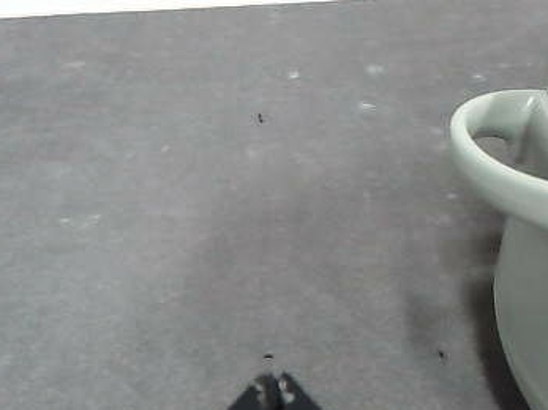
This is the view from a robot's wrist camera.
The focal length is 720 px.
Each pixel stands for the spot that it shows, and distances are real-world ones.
d(the point at (130, 298), the point at (10, 112)): 261 millimeters
camera-to-point at (176, 161) distance: 463 millimeters
distance from camera to the point at (433, 308): 326 millimeters
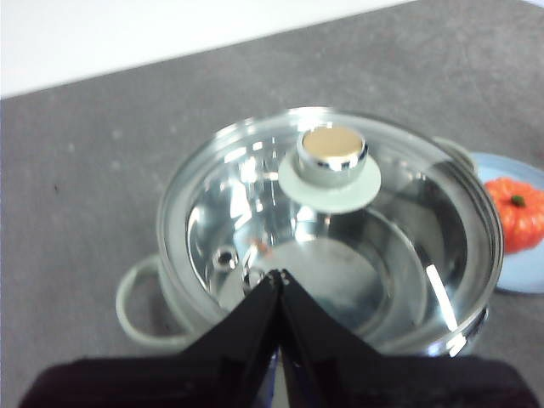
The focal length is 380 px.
d(the point at (73, 264), the point at (127, 348)): 122 millimeters
camera-to-point at (127, 348) distance: 354 millimeters
distance from camera to the point at (73, 264): 417 millimeters
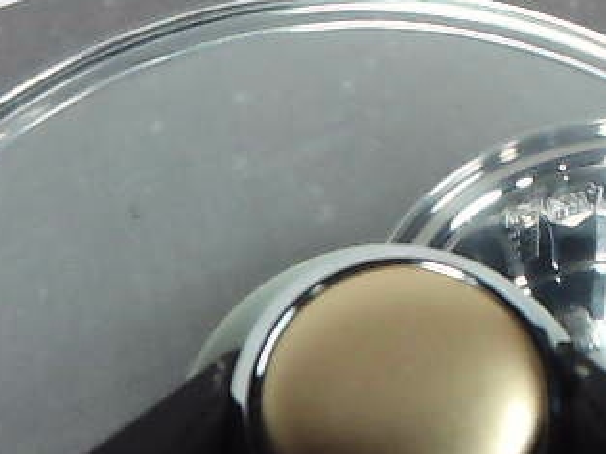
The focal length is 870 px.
d(the point at (25, 135), the point at (526, 20)): 111 millimeters
camera-to-point at (8, 108) distance: 185 millimeters
distance from camera to the point at (25, 135): 190 millimeters
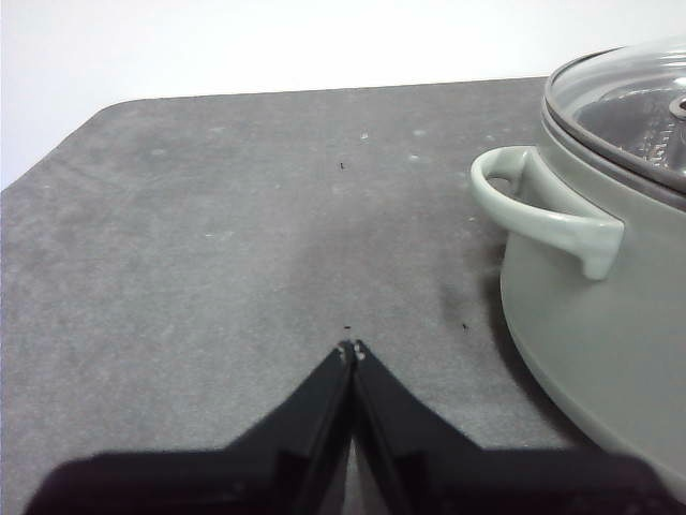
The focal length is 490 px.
d(the point at (567, 408), the point at (486, 351)): 68 millimeters
camera-to-point at (567, 408) distance: 224 millimeters
distance from camera to the point at (357, 99): 687 millimeters
